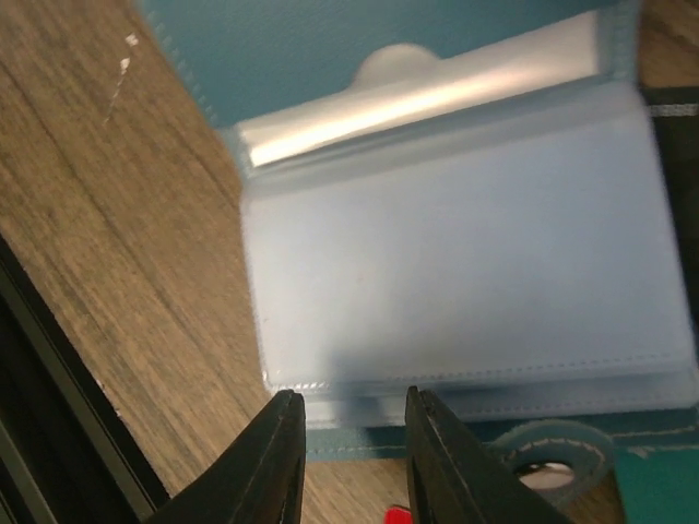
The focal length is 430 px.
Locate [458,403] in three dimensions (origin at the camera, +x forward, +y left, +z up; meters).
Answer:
(0.097, -0.025, -0.032)

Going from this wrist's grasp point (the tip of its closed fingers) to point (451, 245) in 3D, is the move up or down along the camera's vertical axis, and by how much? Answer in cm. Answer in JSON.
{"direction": "up", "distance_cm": 3.8}

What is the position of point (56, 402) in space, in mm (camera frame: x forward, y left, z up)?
(157, 109, -52)

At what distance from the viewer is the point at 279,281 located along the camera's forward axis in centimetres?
11.0

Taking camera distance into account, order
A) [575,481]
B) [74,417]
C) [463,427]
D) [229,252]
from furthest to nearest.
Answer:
[74,417] → [229,252] → [575,481] → [463,427]

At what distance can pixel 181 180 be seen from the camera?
0.456 ft

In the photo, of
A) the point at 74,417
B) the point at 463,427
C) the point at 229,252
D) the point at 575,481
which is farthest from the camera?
the point at 74,417

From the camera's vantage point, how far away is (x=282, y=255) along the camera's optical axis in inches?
4.32

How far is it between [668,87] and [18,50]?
0.713 ft

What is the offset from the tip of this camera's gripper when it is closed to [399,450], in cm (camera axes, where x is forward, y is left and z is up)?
(1.6, -1.2, -1.5)

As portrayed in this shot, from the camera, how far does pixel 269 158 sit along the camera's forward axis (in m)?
0.12

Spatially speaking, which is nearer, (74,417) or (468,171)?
(468,171)

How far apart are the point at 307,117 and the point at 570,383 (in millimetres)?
89

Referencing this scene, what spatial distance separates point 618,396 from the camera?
0.09 metres

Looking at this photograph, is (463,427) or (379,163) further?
(379,163)

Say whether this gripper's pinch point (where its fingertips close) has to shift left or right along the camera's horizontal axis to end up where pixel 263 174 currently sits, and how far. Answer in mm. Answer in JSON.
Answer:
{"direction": "left", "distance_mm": 25}

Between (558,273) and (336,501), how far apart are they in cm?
8.6

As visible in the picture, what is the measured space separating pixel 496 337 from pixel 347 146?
0.196 feet

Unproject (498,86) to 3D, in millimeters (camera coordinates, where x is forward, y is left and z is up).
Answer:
(100, -36, 41)

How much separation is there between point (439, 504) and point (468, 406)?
0.03m

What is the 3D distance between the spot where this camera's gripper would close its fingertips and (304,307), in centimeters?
2.9

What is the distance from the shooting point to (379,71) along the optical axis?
0.10 metres

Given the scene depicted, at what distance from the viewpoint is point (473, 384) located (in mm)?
95

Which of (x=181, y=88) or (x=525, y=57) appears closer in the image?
(x=525, y=57)

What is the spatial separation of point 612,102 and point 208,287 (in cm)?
11.7

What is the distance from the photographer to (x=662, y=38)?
9.9 centimetres

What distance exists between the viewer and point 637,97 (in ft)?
0.29
